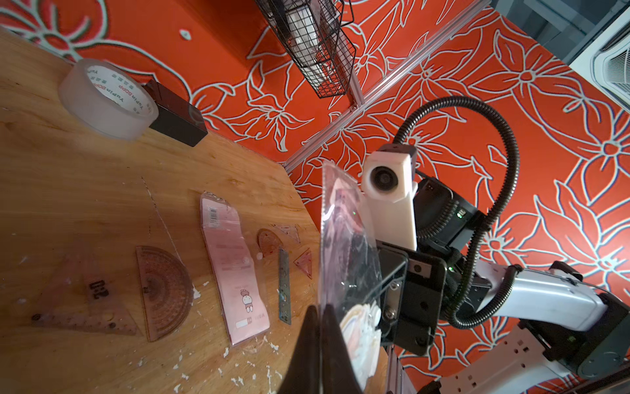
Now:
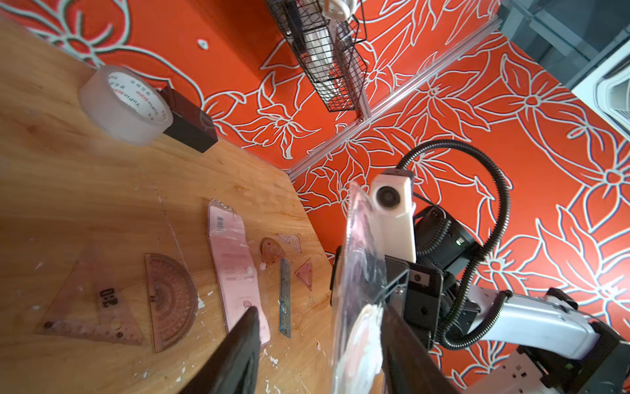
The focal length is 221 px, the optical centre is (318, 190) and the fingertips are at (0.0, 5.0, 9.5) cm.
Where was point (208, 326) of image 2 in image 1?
[204, 315]
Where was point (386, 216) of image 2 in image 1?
[383, 201]
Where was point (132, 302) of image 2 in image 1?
[124, 294]
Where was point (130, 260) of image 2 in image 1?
[120, 253]
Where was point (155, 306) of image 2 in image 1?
[148, 297]
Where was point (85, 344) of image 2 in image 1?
[76, 335]
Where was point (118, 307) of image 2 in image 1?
[110, 298]
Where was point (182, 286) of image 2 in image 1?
[176, 277]
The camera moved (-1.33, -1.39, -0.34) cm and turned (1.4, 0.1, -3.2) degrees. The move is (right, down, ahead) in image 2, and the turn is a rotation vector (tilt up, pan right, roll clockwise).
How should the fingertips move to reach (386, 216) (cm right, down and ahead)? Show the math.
In image 1: (383, 201)
Lens distortion: small
With the camera's turn undone = (383, 201) rotated by (-1.4, -0.1, 3.2) degrees = (382, 210)
Shift in y = 210 - 216 = -6 px, too small to triangulate
Depth: about 20.6 cm
Right of the camera: about 6.4 cm
Down from the camera: about 2.2 cm
Offset = (right, down, depth) - fingertips = (6.4, 2.2, 20.6) - (0.0, 5.0, 9.5) = (6.4, -2.8, 11.1) cm
Between the fingers? no
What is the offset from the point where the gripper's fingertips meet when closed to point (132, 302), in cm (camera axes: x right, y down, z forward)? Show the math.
In image 1: (124, 294)
Lens distortion: small
With the camera's turn undone = (124, 294) rotated by (-1.4, -0.1, 3.2) degrees = (115, 290)
Shift in x = 115 - 132 = -17 px
Pixels from centre = 115 - 318 = -203 px
Depth = (focal length * move right - pixels from centre * move ahead) / shift = (221 * (-1.33) - (-203) * (-0.34)) / (-17) = (-293.93 - 69.02) / (-17) = -362.95 / (-17) = 21.3 cm
Right of the camera: about -18.0 cm
Down from the camera: about 10.2 cm
Offset = (right, down, depth) - fingertips = (-18.0, 10.2, 21.3) - (0.0, 5.0, 9.5) = (-18.0, 5.2, 11.8) cm
Between the fingers? no
